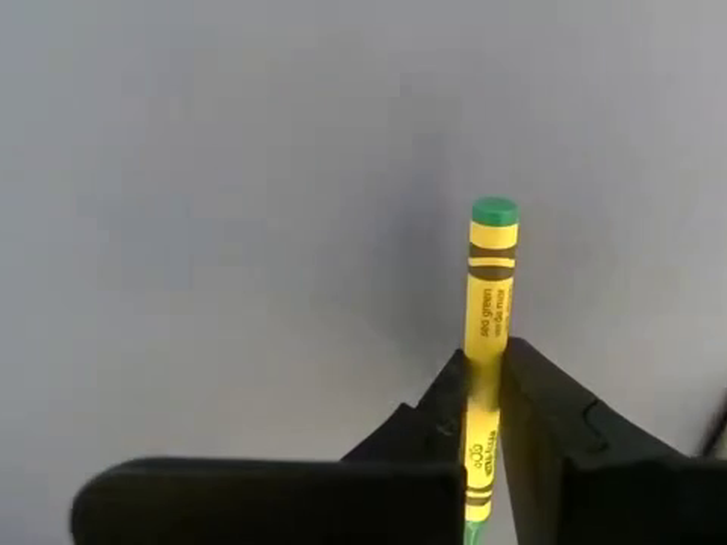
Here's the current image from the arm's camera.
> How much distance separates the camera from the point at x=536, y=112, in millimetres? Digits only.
102
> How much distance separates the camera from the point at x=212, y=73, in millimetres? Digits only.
97
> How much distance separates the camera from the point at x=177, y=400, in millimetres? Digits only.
128
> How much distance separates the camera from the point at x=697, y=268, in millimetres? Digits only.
120
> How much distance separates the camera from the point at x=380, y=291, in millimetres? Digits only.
118
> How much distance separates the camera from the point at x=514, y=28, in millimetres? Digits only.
96
